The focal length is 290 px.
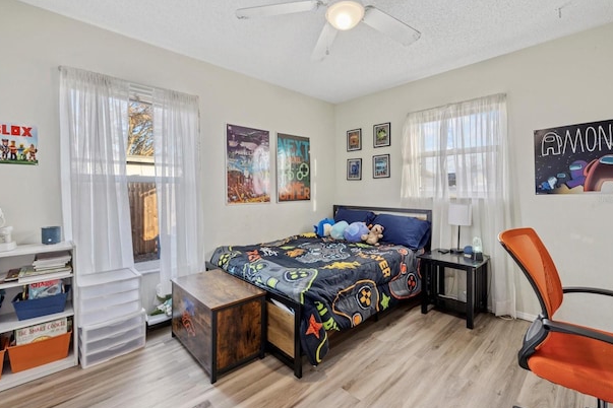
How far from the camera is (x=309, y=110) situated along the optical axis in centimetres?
409

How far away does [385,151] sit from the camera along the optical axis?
12.6 ft

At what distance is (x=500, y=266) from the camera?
285 centimetres

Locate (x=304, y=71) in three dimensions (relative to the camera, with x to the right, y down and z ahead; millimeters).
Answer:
(-20, -1503, 3209)

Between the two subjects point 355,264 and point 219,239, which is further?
point 219,239

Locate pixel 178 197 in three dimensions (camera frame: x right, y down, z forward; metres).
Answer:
(-1.23, -0.07, 2.77)

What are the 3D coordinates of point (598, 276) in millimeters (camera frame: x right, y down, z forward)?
(2458, 611, 2380)

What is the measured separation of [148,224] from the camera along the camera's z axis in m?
2.78

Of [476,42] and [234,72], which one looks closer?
[476,42]

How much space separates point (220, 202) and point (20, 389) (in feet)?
6.47

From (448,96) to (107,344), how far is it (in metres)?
4.01

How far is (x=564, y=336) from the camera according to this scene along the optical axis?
1.41m

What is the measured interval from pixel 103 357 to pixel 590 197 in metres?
4.11

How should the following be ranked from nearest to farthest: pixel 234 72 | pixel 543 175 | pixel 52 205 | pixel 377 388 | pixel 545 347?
pixel 545 347, pixel 377 388, pixel 52 205, pixel 543 175, pixel 234 72

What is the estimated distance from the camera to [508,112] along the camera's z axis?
9.17ft

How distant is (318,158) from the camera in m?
4.24

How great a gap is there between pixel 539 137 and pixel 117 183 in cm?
380

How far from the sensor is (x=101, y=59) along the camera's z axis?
2.39m

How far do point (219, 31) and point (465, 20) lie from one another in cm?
200

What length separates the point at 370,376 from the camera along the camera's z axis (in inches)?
78.7

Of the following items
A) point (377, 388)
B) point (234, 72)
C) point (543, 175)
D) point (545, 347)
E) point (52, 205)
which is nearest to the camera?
point (545, 347)

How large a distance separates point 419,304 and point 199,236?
2.50 meters

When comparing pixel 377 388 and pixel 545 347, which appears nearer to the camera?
pixel 545 347
